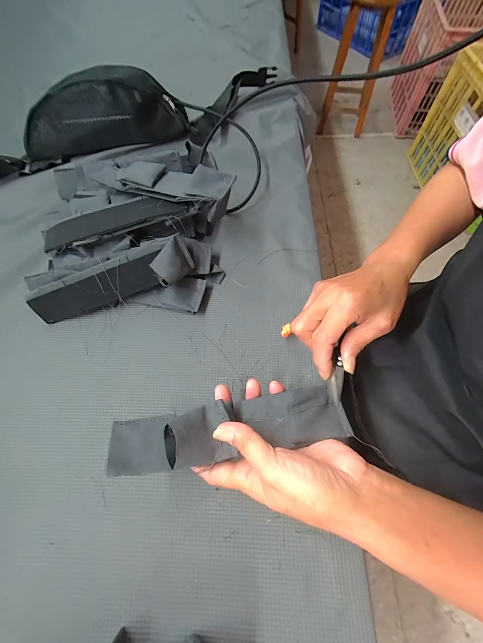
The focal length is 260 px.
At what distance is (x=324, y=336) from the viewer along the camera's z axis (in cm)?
21.3

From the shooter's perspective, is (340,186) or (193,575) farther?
(340,186)

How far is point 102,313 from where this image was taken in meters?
0.34

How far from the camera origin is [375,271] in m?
0.23

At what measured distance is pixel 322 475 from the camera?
16.4 cm

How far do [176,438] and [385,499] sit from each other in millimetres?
142

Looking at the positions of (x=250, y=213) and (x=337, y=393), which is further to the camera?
(x=250, y=213)

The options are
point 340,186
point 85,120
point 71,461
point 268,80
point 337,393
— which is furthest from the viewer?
point 340,186

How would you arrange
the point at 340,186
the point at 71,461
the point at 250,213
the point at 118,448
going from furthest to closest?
the point at 340,186 > the point at 250,213 > the point at 71,461 > the point at 118,448

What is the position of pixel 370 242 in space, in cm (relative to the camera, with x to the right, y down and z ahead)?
(70.1, -42.8, 141.0)

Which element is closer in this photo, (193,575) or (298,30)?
(193,575)

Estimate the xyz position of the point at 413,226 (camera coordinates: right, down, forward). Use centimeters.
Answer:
(17.3, -9.5, 26.1)

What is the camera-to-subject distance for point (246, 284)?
0.35m

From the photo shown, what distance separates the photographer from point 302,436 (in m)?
0.21

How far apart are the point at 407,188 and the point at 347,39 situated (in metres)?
0.83

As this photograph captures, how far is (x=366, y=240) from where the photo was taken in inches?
56.10

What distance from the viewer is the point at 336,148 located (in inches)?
66.09

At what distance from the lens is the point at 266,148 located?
1.519 feet

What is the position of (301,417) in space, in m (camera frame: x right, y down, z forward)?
(0.049, 0.078, 0.211)

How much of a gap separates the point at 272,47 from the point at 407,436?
861mm

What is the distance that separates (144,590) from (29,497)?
14.3 cm

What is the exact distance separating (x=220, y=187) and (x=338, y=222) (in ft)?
4.43

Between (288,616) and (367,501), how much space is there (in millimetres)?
145
